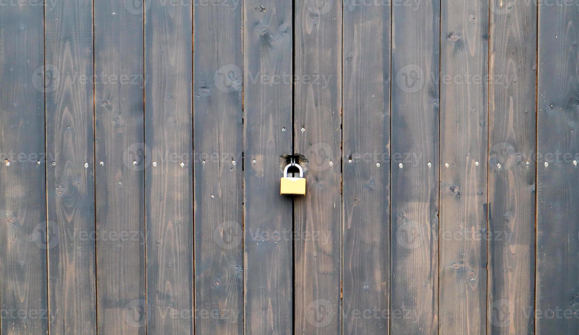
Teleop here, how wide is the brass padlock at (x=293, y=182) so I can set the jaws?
5.0 cm
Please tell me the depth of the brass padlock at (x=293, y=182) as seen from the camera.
94.9 cm
